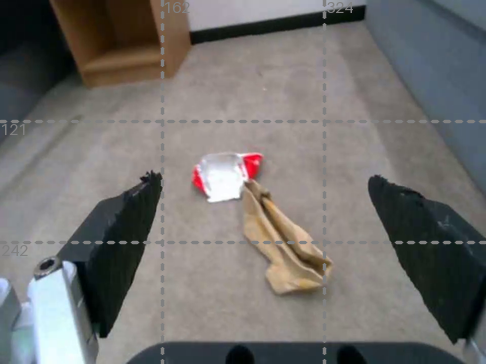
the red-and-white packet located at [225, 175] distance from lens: 52.2 cm
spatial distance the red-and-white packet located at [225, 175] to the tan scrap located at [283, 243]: 18.8 cm
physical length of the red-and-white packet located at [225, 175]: 14.0 cm
